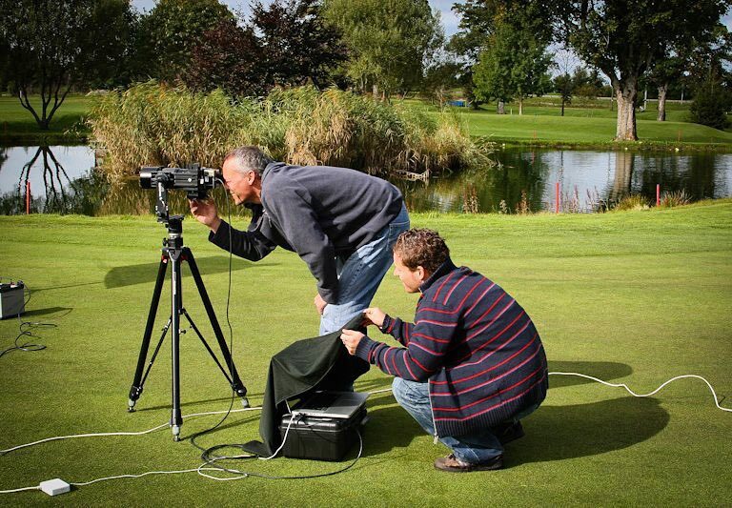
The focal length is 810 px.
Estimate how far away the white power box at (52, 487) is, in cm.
383.8
